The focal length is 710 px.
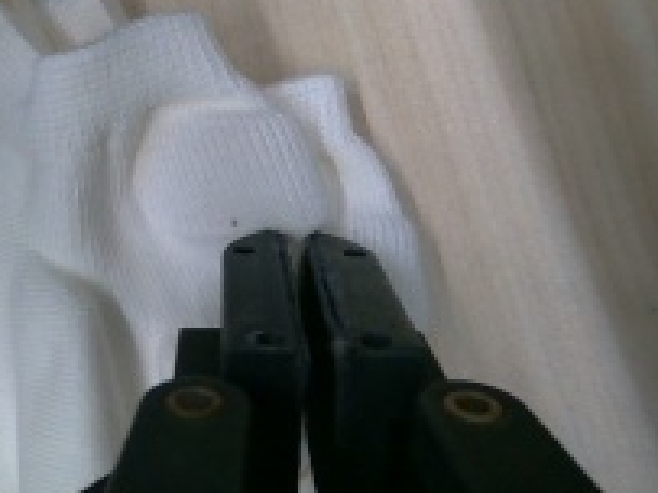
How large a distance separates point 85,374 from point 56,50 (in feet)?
0.181

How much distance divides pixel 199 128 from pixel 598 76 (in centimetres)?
6.6

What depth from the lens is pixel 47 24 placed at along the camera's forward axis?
114 mm

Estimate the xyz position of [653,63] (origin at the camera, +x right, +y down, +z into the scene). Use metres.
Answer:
(0.050, -0.029, 0.119)

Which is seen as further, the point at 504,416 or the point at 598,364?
the point at 598,364

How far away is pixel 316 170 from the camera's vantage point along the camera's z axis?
0.317 ft

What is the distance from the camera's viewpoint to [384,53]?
0.119 metres

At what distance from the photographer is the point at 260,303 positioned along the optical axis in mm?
79

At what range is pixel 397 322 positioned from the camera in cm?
7.7

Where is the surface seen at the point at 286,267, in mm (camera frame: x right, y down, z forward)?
(-6, 3, 88)

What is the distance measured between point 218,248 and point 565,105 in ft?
0.202

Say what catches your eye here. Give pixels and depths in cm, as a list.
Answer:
- sock (27, 251): 10.9 cm

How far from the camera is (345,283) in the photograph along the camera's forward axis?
8.4 cm

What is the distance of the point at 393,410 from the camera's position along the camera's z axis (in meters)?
0.072

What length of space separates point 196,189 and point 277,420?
0.036 m

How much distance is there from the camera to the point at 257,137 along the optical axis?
9.4 centimetres

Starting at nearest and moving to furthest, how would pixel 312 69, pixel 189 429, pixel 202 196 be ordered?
pixel 189 429 < pixel 202 196 < pixel 312 69

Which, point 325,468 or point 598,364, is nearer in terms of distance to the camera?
point 325,468
